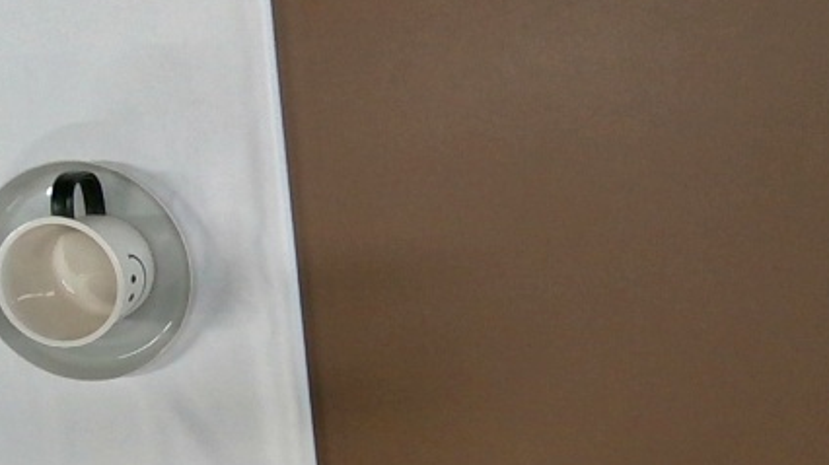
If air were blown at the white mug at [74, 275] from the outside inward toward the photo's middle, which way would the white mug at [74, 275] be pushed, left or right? right
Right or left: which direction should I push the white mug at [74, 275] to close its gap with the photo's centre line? right
